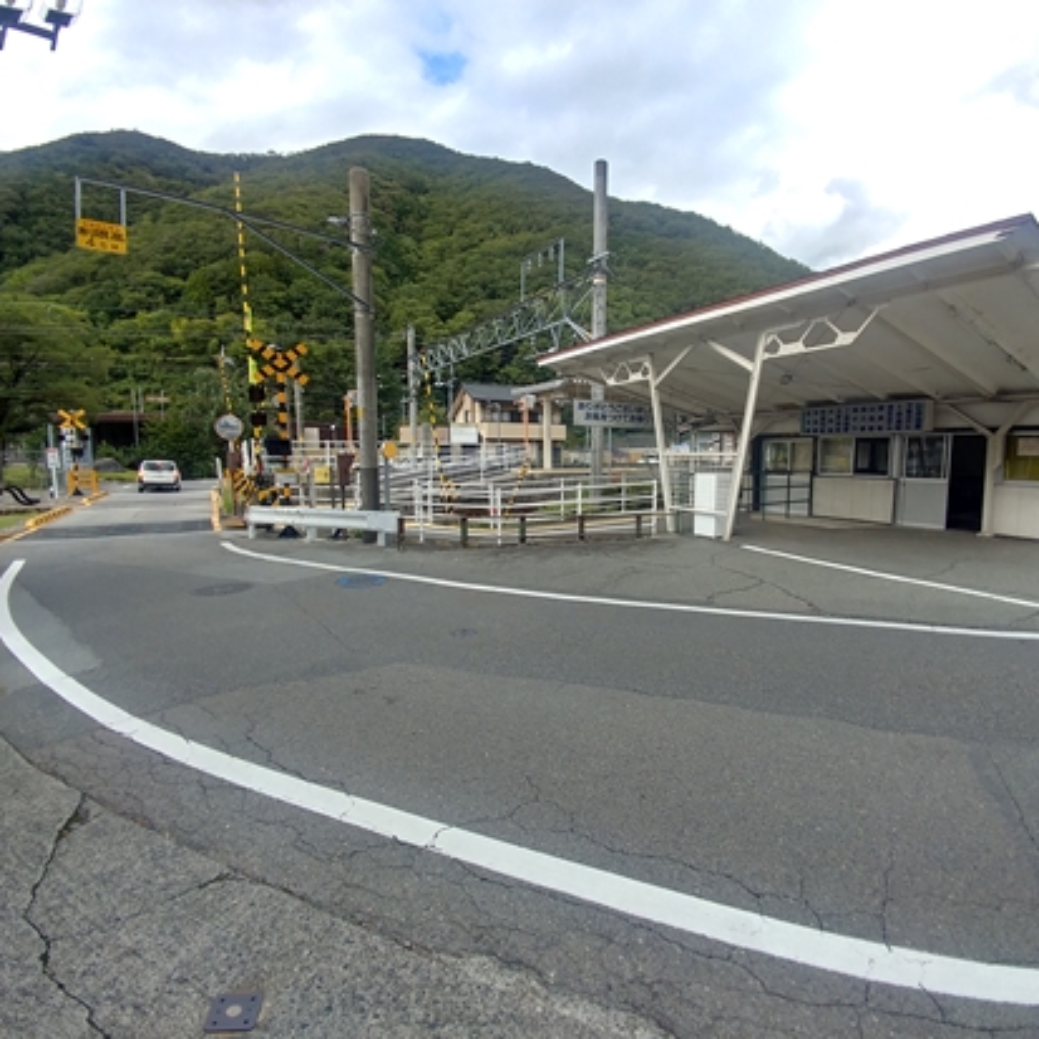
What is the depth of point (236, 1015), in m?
2.168
